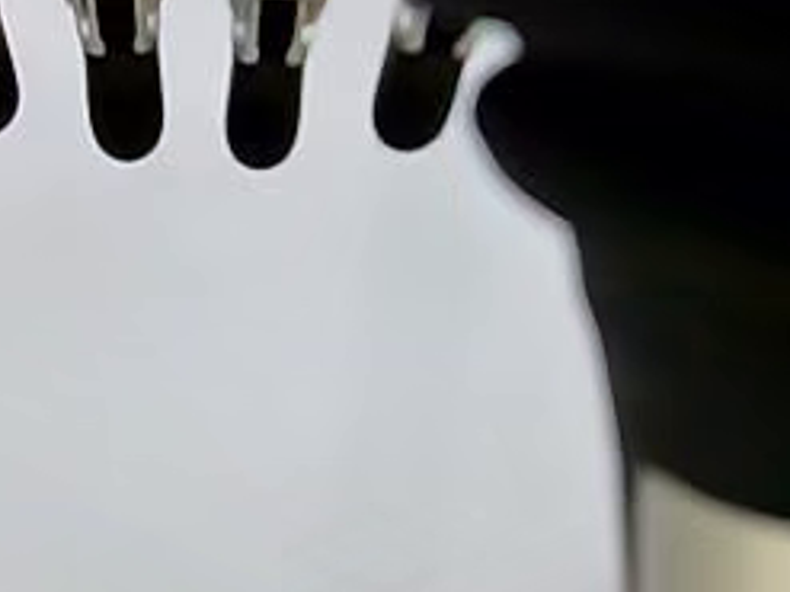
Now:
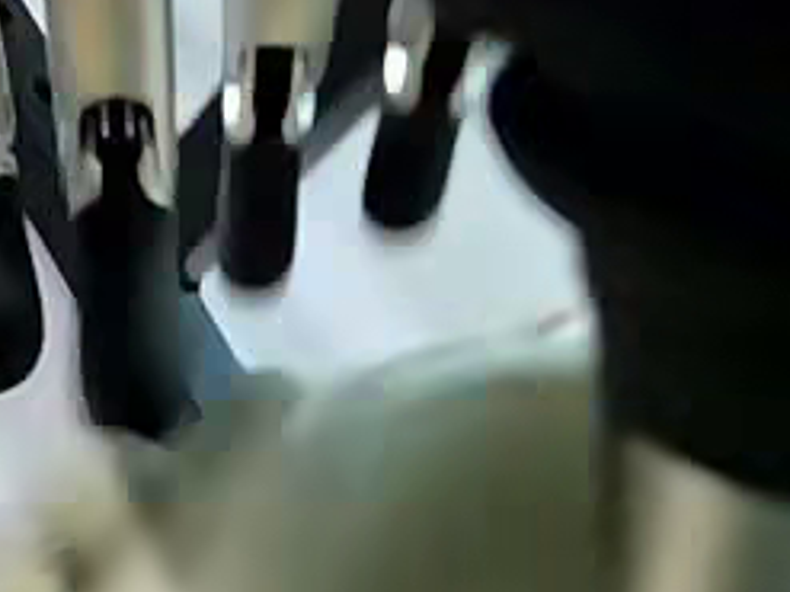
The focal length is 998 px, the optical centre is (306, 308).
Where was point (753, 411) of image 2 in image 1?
on the gripper
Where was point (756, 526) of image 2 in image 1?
on the gripper
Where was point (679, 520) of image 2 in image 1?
on the gripper
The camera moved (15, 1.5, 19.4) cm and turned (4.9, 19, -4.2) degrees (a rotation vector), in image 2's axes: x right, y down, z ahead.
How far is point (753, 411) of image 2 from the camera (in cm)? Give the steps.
Match in image 1: it moves with the camera, so can't triangulate
Depth: about 6.6 cm
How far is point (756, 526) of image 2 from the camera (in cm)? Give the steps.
Match in image 1: it moves with the camera, so can't triangulate
Depth: about 7.3 cm
